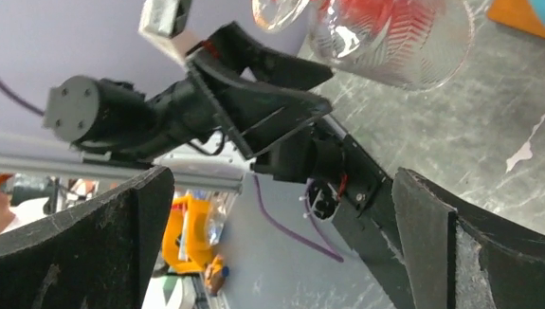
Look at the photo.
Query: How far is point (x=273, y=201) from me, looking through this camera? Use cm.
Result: roughly 82.8 centimeters
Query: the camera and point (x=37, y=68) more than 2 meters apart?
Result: no
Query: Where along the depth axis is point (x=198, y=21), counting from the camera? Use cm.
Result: roughly 75.2 centimeters
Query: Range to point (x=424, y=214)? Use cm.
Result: roughly 11.0 centimeters
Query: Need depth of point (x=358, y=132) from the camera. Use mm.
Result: roughly 642 millimeters
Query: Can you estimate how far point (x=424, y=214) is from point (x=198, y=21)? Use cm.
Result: roughly 71.6 centimeters
